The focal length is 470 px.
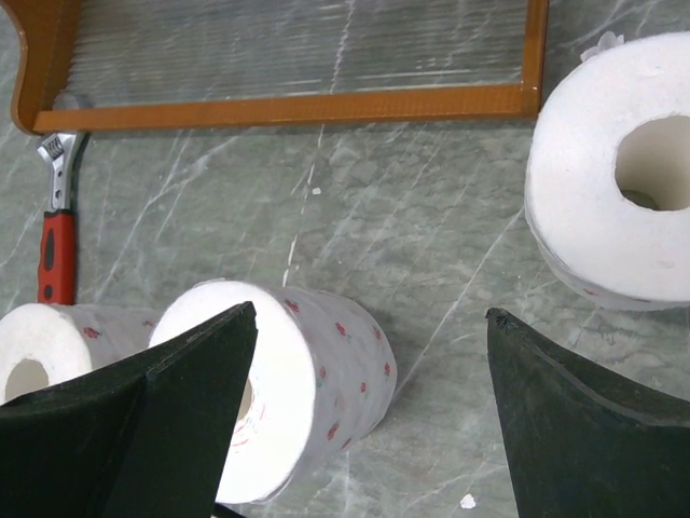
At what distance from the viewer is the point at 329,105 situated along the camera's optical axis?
0.349 meters

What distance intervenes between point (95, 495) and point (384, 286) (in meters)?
0.273

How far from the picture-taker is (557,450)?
82 mm

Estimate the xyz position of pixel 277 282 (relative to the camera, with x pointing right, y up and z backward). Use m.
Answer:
(-0.052, -0.018, -0.376)

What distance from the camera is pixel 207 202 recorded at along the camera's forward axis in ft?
1.366

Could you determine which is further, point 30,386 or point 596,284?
point 30,386

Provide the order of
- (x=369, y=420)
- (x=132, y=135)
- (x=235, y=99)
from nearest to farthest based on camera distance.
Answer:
1. (x=369, y=420)
2. (x=235, y=99)
3. (x=132, y=135)

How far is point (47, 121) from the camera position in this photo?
482 mm

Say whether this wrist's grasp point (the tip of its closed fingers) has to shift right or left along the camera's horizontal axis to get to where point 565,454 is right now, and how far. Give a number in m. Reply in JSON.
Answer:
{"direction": "right", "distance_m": 0.031}

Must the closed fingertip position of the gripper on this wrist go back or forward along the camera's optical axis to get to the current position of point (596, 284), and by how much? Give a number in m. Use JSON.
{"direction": "forward", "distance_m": 0.028}

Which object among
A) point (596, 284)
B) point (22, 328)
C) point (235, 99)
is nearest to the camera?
point (596, 284)

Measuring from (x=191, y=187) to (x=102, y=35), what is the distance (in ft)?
0.709

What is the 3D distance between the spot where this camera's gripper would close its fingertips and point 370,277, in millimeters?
194

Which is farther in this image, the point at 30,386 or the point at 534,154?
the point at 30,386

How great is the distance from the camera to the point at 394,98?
1.081 ft

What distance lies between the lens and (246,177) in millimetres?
402

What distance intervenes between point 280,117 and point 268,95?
48 mm

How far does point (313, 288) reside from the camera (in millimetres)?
362

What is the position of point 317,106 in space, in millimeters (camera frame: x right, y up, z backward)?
(-20, 114, -353)

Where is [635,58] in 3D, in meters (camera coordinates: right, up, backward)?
(0.119, 0.082, -0.180)

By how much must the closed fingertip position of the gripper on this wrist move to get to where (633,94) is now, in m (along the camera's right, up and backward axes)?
(0.110, 0.085, -0.030)

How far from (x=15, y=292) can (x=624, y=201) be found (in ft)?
1.847

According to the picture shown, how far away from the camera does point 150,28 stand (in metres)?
0.473

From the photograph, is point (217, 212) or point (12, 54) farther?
point (12, 54)

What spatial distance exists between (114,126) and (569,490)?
47.0 cm

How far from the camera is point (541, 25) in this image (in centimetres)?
27.5

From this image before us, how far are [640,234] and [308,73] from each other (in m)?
0.296
